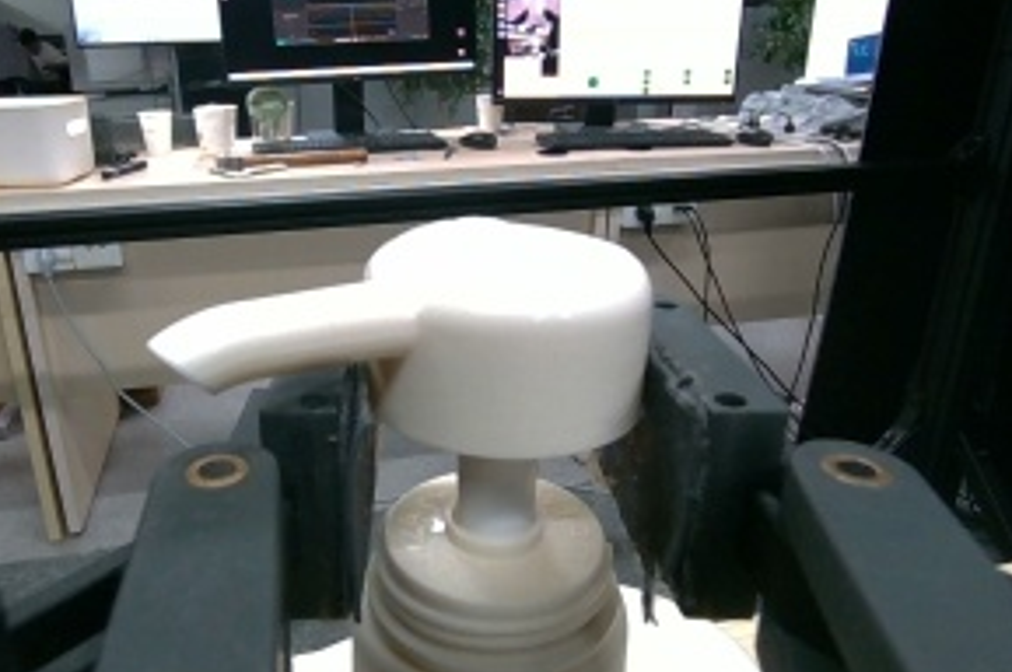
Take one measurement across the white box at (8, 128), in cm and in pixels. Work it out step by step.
Real size ≈ 14.9 cm
Edge pixels: (7, 98), (10, 182)
Apparent size = √((10 − 7)² + (182 − 98)²) = 84 px
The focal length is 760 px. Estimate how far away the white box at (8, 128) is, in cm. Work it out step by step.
Depth = focal length × real size ÷ apparent size = 760 × 14.9 ÷ 84 = 134.8 cm
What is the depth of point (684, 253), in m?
1.658
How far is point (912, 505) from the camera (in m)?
0.065
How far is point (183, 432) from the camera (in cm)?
204.3
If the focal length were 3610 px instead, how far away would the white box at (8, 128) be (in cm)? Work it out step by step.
Depth = focal length × real size ÷ apparent size = 3610 × 14.9 ÷ 84 = 640.3 cm
